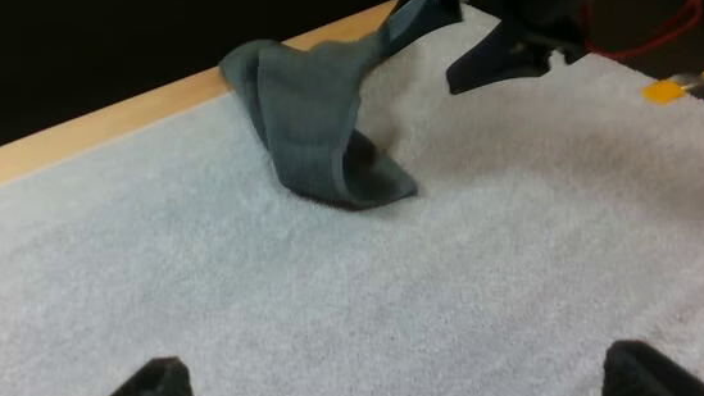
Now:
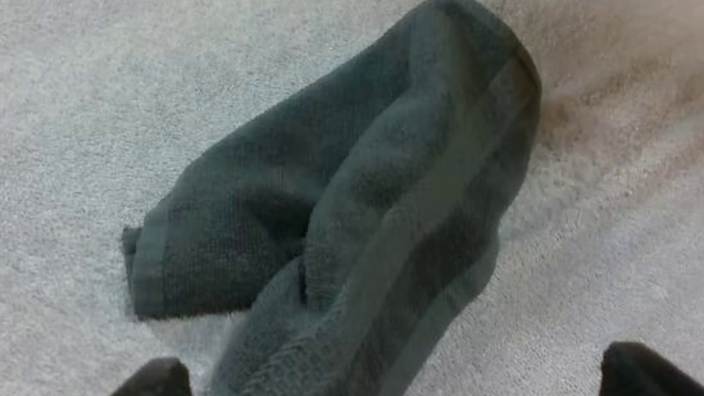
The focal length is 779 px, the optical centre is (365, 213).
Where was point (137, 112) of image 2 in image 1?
[255, 385]
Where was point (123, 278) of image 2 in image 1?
out of view
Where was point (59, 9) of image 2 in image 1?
[183, 299]
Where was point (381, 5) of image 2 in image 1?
[464, 252]
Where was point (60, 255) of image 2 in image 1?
out of view
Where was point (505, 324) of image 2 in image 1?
out of view
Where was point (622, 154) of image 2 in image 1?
out of view
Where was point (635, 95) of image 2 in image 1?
out of view
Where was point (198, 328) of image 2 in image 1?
out of view
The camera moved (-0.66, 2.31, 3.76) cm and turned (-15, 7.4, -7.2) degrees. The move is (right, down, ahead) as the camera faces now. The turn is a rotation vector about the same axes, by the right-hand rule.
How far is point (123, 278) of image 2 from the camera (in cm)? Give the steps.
Match in image 1: out of view, so can't triangulate
Estimated depth ≈ 38.2 cm
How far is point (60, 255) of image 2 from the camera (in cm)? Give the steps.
Match in image 1: out of view, so can't triangulate
Estimated depth ≈ 38.1 cm
